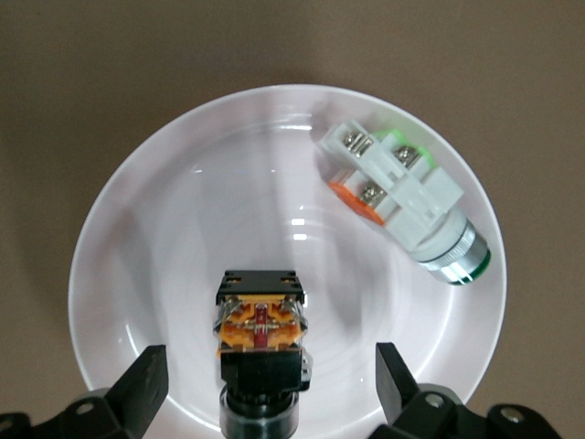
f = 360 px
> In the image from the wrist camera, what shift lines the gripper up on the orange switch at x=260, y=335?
left: 3 mm / up: 19 mm
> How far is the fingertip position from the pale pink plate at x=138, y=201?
approx. 88 mm
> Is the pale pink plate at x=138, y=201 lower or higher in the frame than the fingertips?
higher
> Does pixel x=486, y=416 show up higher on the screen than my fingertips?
no
